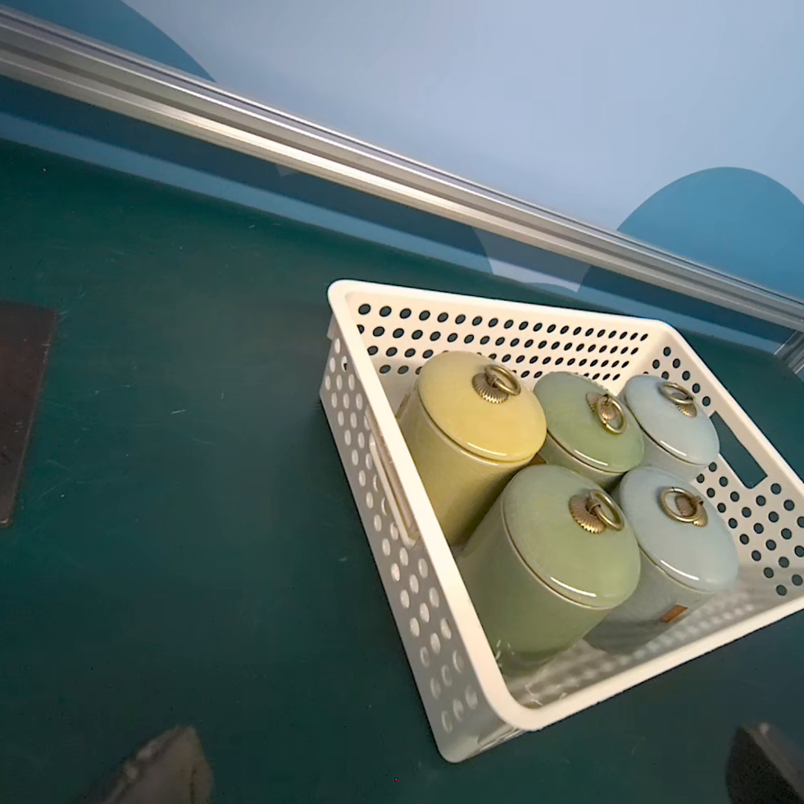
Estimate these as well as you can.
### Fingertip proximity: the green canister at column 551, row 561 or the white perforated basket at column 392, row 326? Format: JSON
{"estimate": "green canister"}

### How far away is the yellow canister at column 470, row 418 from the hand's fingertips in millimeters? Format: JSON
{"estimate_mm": 194}

